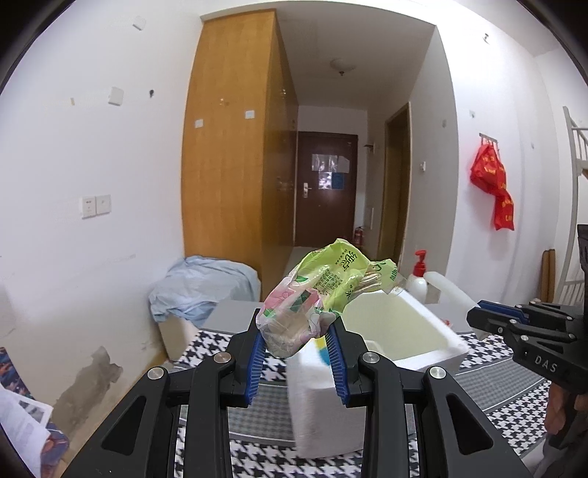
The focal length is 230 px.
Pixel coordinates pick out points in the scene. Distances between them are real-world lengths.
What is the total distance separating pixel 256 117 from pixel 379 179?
219.7 cm

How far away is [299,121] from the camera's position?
3.456 meters

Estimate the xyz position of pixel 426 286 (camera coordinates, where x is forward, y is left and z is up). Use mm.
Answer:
(399, -262, -61)

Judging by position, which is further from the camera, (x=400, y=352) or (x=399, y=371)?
(x=400, y=352)

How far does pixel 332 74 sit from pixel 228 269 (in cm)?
262.1

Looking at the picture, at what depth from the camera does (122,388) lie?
769 millimetres

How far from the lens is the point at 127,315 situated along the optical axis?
0.909 metres

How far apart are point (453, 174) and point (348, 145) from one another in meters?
2.709

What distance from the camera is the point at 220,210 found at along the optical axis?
1420 millimetres

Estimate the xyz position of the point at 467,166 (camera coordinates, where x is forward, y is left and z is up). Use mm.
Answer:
(1091, -1131, 587)

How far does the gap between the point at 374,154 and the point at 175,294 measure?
3202 millimetres

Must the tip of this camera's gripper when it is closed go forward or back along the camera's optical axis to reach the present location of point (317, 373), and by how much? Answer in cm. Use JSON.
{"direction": "forward", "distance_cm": 3.3}

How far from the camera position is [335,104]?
324.4 cm

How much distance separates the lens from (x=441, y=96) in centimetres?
110.7

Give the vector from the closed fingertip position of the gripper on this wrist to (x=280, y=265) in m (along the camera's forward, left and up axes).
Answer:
(2.291, 0.168, -0.072)

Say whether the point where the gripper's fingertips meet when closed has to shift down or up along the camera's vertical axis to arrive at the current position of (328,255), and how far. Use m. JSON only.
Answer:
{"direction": "up", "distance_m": 0.035}

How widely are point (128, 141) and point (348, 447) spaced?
4.391 feet

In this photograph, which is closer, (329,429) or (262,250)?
(329,429)

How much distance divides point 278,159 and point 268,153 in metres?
0.452

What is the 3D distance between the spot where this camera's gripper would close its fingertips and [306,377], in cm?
6.8

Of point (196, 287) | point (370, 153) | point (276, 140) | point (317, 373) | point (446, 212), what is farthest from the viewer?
point (370, 153)

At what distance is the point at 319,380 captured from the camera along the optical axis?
157mm

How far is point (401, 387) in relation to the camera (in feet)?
0.200

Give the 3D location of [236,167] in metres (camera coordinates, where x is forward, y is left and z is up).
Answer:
(1.332, 0.378, 0.558)

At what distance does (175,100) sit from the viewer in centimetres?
106.7

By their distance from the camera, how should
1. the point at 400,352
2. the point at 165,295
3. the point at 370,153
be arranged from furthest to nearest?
the point at 370,153
the point at 165,295
the point at 400,352

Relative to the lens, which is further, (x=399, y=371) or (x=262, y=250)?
(x=262, y=250)
